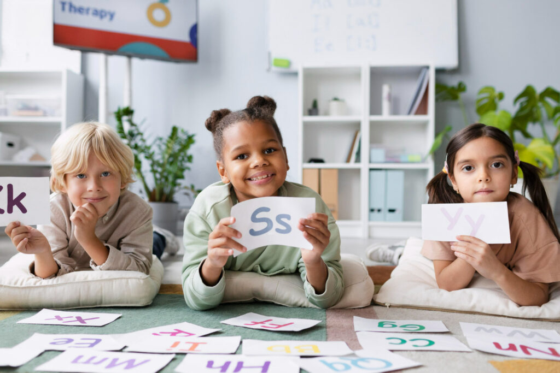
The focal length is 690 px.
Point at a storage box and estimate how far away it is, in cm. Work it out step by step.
Location: (33, 105)
Edge pixels: (6, 104), (60, 107)
Apparent size = √((60 − 6)² + (107 − 104)²) = 54 px
Physical size ≈ 28.5 cm
Distance = focal length × physical size ÷ apparent size = 690 × 28.5 ÷ 54 = 364.2 cm
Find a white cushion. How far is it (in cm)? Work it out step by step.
Location: (296, 286)
Edge pixels: (226, 289), (373, 284)
Apparent size = √((373 − 226)² + (289 − 284)²) = 147 px
Physical size ≈ 39.1 cm
Distance = focal length × physical size ÷ apparent size = 690 × 39.1 ÷ 147 = 183.5 cm
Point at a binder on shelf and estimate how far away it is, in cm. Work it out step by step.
Location: (394, 195)
Edge pixels: (394, 220), (395, 169)
Apparent size = √((395 − 394)² + (220 − 169)²) = 51 px
Physical size ≈ 27.6 cm
Distance = focal length × physical size ÷ apparent size = 690 × 27.6 ÷ 51 = 373.4 cm
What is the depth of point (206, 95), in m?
3.99
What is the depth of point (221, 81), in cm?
398.4
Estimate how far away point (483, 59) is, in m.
3.84
